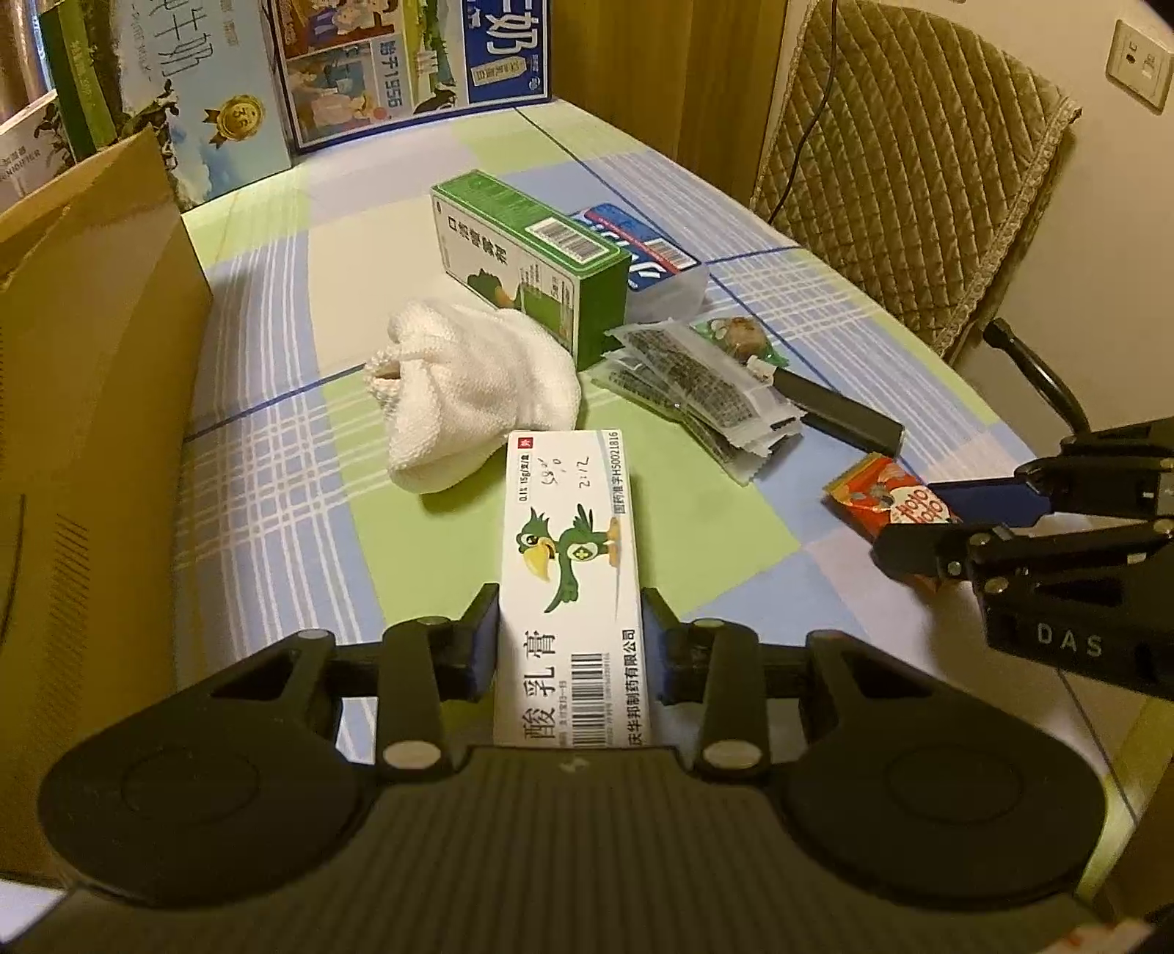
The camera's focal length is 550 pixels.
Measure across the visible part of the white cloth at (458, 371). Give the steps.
True span: about 6.4 cm
Endpoints: (423, 298), (497, 450)
Apparent span = sqrt((497 - 423)^2 + (450 - 298)^2) = 169 px
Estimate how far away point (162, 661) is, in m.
0.149
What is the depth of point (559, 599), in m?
0.143
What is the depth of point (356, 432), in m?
0.226
